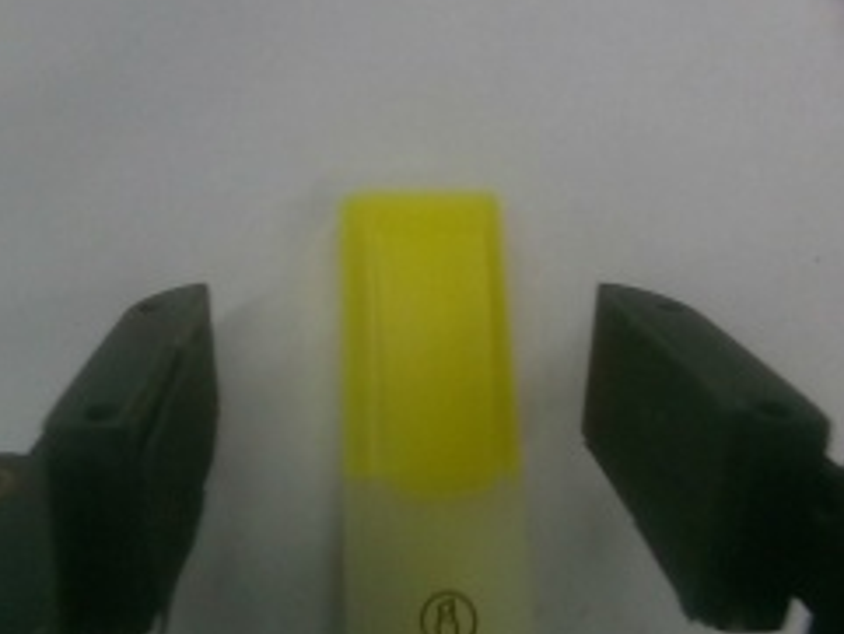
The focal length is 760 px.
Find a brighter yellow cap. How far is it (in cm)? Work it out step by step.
Position in the image: (429, 387)
Opposite edges: (426, 193), (431, 491)
Apparent span = √((431 - 426)² + (491 - 193)²) = 298 px
True span ≈ 4.1 cm
Depth = focal length × true span / apparent span = 760 × 4.1 / 298 = 10.5 cm
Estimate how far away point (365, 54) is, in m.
0.125
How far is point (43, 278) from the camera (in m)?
0.114
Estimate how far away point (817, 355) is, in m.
0.120
